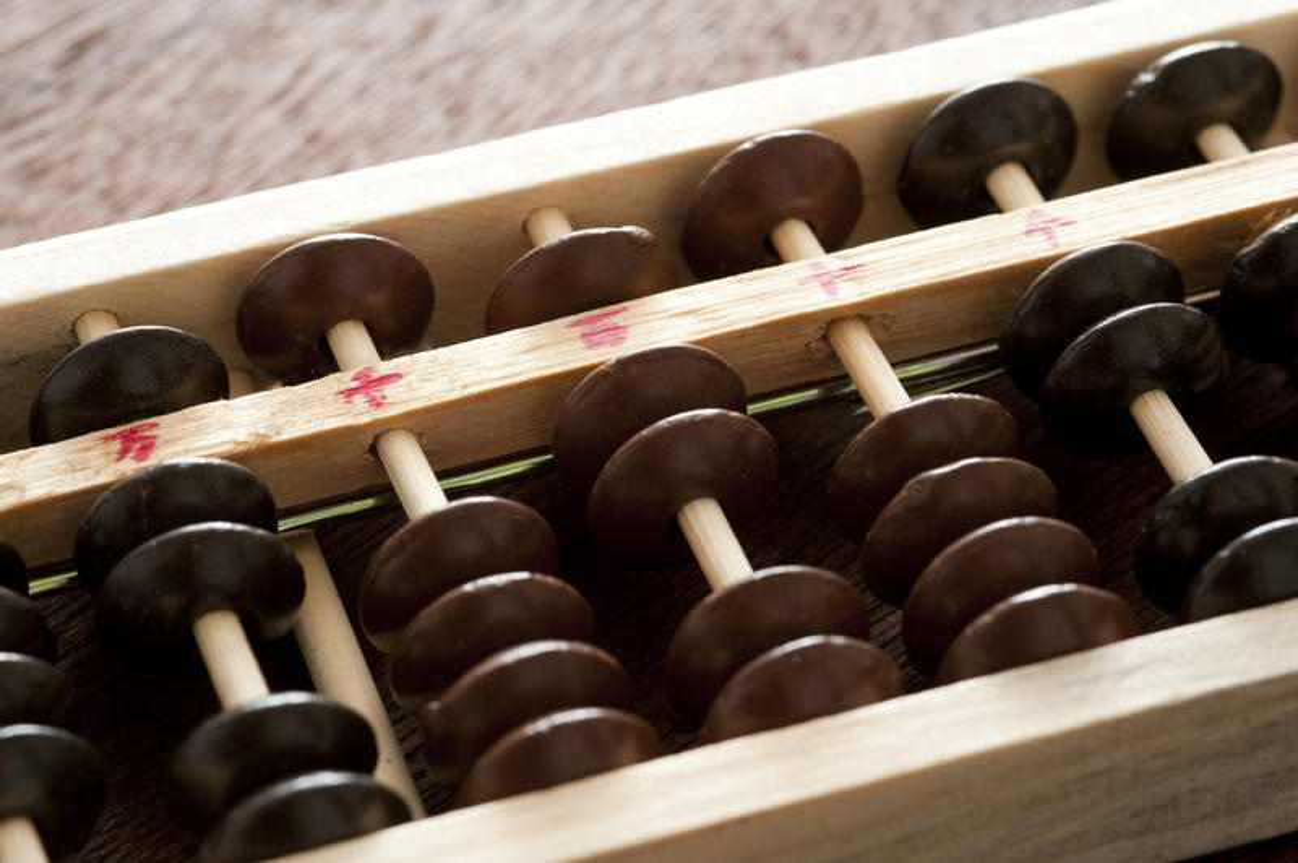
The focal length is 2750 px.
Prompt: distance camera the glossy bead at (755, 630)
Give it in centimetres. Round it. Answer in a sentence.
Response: The estimated depth of the glossy bead at (755, 630) from the camera is 26cm.

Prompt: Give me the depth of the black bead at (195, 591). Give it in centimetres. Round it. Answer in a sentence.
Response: The black bead at (195, 591) lies at roughly 26cm from the camera.

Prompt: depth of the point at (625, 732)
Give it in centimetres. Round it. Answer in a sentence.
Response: From where the picture was taken, the point at (625, 732) is about 25cm away.

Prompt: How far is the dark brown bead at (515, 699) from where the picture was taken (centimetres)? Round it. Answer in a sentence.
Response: The range from the camera to the dark brown bead at (515, 699) is 25cm.

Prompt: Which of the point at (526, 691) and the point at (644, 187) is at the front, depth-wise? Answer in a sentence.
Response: Depth-wise, of the point at (526, 691) and the point at (644, 187), the nearer is the point at (526, 691).

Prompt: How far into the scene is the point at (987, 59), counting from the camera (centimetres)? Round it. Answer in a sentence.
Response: Looking through the camera, the point at (987, 59) is about 31cm away.

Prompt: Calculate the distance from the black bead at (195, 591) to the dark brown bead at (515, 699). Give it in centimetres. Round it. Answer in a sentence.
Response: The segment joining the black bead at (195, 591) and the dark brown bead at (515, 699) has a length of 3cm.

